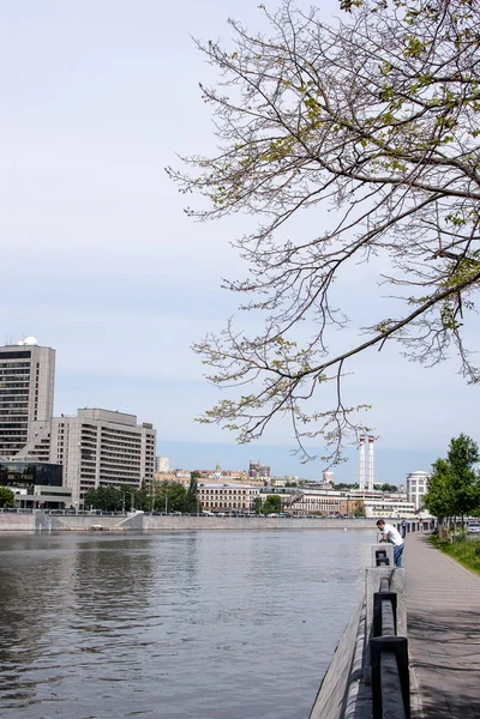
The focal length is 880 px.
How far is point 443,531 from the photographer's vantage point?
2758 inches

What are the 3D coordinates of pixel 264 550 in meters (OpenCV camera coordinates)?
(2.23, 17.34, 79.94)

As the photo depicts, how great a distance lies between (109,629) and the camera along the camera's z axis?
25.2 m

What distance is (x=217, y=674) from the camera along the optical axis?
18.8 m

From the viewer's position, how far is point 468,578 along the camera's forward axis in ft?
91.8

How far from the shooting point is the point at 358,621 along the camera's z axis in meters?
17.2

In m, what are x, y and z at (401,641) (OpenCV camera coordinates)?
(0.87, 1.52, 4.75)

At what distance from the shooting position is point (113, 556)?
64688 millimetres

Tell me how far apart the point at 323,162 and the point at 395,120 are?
37.1 inches

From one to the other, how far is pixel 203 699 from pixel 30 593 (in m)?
21.2

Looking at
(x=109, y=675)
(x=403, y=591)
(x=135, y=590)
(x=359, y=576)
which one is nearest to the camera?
(x=403, y=591)

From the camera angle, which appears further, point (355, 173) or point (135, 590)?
point (135, 590)

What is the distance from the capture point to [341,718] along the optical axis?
30.5ft

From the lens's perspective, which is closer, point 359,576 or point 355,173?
point 355,173

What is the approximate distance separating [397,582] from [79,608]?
23.0m

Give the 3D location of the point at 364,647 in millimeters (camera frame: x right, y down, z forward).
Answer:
(1604, 3726, 11391)

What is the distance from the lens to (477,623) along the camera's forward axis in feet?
53.0

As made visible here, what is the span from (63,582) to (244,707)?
26793 mm

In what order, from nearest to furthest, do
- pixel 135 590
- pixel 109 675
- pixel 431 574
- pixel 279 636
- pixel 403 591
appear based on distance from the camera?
pixel 403 591 < pixel 109 675 < pixel 279 636 < pixel 431 574 < pixel 135 590

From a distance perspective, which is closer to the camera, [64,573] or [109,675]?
[109,675]

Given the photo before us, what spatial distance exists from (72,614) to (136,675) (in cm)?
1086

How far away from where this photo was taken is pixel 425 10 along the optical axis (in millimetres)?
9289

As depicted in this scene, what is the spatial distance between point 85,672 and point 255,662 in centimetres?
383
